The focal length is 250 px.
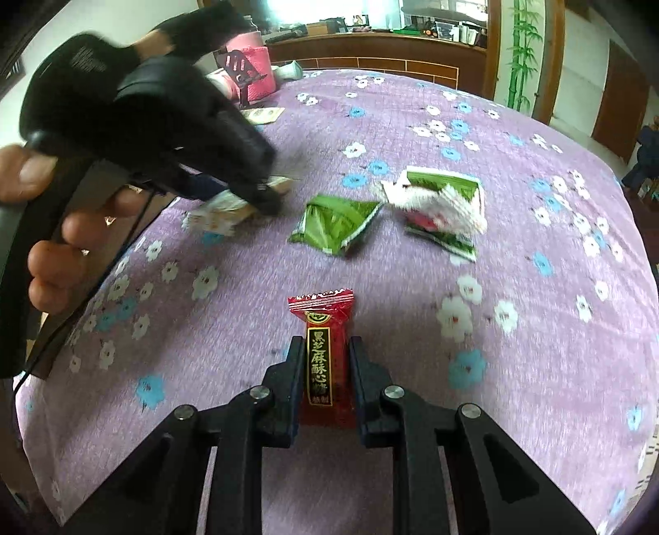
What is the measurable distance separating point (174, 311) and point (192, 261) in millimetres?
42

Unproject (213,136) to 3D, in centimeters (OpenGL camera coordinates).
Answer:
(-5.0, 6.3, -9.1)

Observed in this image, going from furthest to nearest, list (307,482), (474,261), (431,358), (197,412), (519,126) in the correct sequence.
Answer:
(519,126) → (474,261) → (431,358) → (307,482) → (197,412)

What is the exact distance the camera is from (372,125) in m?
0.249

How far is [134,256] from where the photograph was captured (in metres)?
0.185

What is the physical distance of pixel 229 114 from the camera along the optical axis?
93 mm

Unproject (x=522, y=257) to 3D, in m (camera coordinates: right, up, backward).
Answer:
(0.137, 0.014, -0.138)

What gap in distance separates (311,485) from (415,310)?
4.17 inches

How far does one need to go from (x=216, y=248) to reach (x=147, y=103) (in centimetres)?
12.4

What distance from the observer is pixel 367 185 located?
0.630ft

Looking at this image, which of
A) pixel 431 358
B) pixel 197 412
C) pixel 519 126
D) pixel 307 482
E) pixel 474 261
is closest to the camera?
pixel 197 412

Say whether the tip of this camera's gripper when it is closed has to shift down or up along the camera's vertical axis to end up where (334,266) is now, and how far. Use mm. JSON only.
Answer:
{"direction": "up", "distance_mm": 44}

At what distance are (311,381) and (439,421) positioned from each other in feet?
0.178

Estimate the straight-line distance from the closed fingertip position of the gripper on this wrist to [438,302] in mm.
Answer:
66

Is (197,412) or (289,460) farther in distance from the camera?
(289,460)

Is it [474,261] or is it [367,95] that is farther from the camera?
[367,95]

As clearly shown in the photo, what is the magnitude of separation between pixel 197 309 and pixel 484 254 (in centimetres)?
19.1

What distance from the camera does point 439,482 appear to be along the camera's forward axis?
4.0 centimetres

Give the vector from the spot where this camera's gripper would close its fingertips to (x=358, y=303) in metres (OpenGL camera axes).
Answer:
(0.016, 0.022, -0.010)

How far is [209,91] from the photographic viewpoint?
3.14 inches

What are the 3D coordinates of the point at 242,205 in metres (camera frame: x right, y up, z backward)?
(-0.061, 0.053, -0.174)

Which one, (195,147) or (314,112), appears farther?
(314,112)

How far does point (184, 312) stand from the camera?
0.149 meters

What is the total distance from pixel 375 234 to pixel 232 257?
0.099 m

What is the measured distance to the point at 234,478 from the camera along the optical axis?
1.64 inches

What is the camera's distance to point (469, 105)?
259 mm

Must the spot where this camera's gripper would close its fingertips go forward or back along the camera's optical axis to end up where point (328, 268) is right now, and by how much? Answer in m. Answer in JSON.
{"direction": "forward", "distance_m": 0.024}
